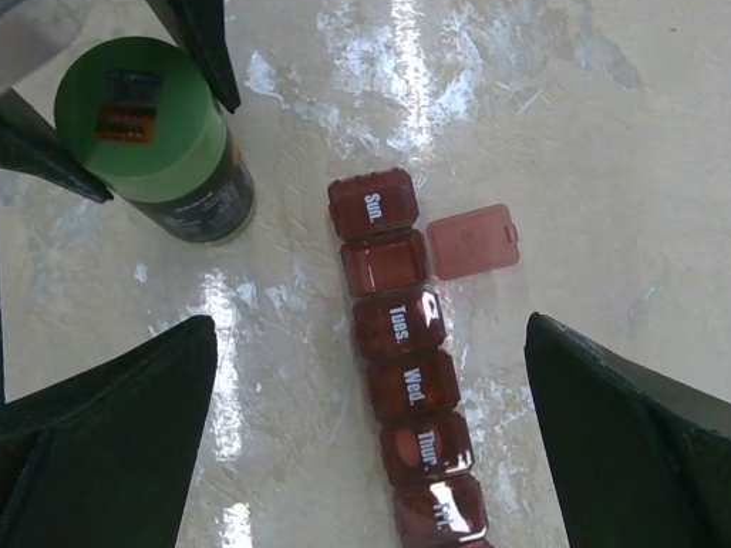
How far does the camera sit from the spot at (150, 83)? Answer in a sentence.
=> The spot at (150, 83) has a depth from the camera of 17.9 cm.
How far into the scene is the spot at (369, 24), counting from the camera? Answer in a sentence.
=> From the lens, the spot at (369, 24) is about 28.9 cm away.
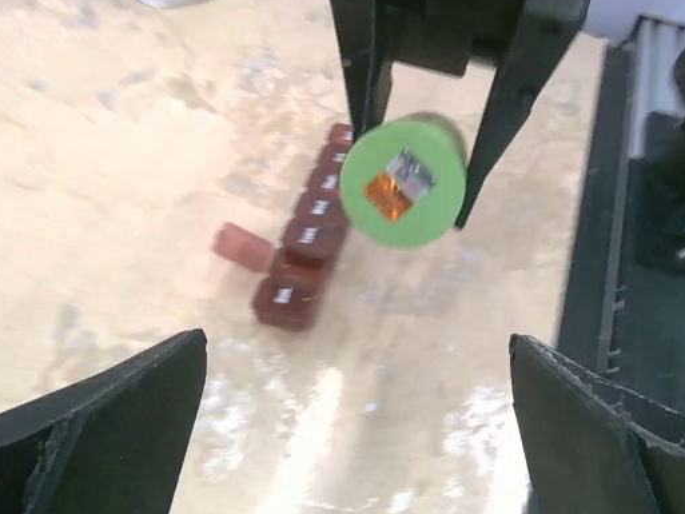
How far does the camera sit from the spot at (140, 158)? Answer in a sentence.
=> The spot at (140, 158) has a depth from the camera of 47.1 cm.
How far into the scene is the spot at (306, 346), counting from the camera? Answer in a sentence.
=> From the lens, the spot at (306, 346) is about 36.5 cm away.
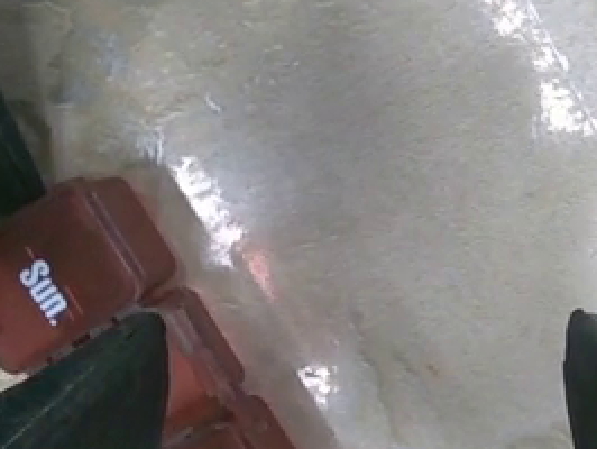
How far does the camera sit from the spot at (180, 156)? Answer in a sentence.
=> The spot at (180, 156) has a depth from the camera of 19.8 cm.
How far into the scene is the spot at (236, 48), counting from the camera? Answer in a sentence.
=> From the lens, the spot at (236, 48) is about 19.2 cm away.
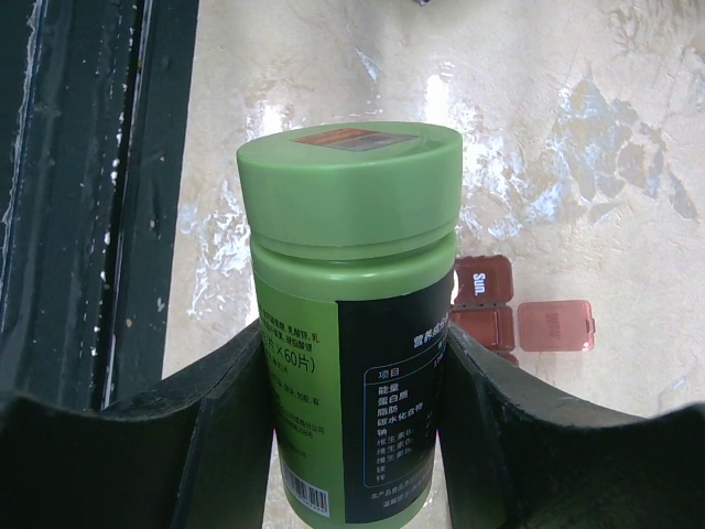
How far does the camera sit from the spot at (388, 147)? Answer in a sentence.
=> The spot at (388, 147) has a depth from the camera of 8.5 cm.
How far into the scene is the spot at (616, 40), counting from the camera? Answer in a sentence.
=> From the lens, the spot at (616, 40) is about 29.2 cm away.
